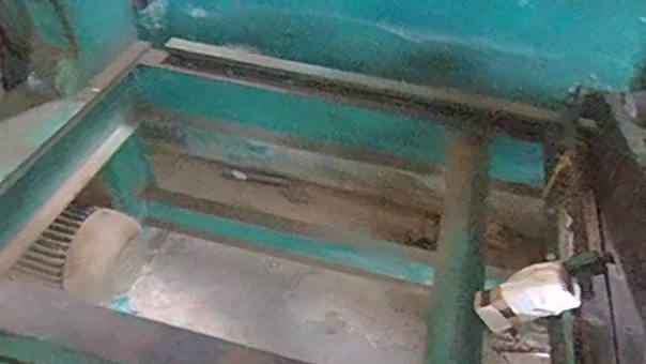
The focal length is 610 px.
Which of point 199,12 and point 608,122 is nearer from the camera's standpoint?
point 608,122

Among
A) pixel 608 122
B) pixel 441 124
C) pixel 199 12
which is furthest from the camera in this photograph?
pixel 199 12

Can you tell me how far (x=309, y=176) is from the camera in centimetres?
208.2

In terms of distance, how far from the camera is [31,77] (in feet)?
4.170

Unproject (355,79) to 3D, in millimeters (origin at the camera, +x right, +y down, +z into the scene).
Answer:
(73, -228, 1356)

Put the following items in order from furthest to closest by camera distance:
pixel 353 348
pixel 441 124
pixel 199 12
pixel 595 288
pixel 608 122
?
1. pixel 199 12
2. pixel 353 348
3. pixel 441 124
4. pixel 608 122
5. pixel 595 288

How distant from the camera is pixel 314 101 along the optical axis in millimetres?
1461

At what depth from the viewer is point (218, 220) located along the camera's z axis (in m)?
1.821

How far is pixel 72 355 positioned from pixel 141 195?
0.968m

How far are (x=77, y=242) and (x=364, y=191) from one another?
975mm

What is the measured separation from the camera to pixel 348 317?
176.0cm

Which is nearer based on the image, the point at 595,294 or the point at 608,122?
the point at 595,294

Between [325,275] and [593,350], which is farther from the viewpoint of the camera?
[325,275]

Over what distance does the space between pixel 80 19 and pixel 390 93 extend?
2.187ft

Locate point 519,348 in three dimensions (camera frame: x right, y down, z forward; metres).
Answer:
(0.558, 0.473, 1.724)

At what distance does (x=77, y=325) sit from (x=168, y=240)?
98.0 centimetres

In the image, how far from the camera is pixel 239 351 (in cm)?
81.1

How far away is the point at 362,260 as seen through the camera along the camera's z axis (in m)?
1.799

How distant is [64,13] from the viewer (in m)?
1.123

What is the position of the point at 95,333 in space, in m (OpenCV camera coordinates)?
(-0.308, 0.205, 0.823)

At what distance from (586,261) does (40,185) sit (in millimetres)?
1005

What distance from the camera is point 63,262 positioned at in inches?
50.42

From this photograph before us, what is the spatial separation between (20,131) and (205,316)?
841mm
